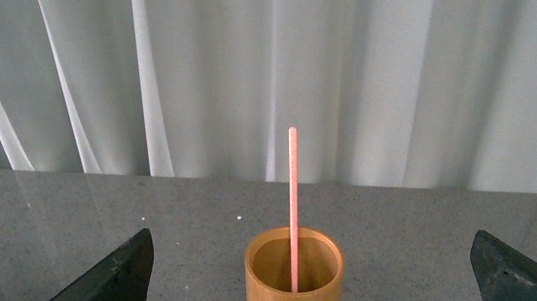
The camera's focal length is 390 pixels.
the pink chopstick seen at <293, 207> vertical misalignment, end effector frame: 143 mm down.
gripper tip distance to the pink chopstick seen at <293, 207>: 244 mm.
